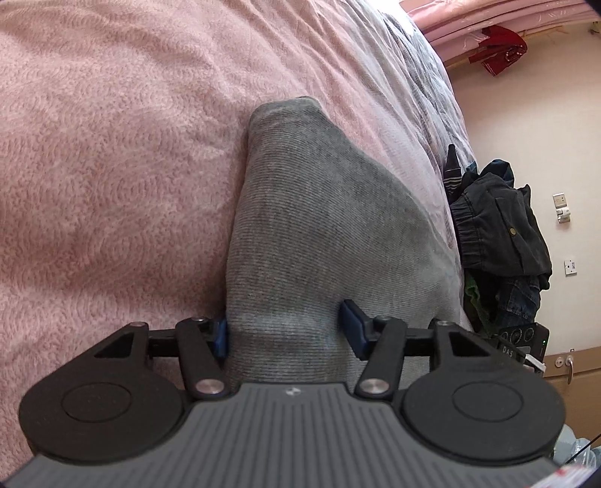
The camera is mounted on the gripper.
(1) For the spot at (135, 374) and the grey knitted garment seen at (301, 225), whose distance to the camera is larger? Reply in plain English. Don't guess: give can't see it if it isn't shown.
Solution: That's the grey knitted garment seen at (301, 225).
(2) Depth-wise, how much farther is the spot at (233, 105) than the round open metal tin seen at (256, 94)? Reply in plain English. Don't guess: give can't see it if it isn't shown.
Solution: can't see it
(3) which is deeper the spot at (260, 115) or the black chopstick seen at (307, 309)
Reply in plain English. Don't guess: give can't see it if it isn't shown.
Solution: can't see it
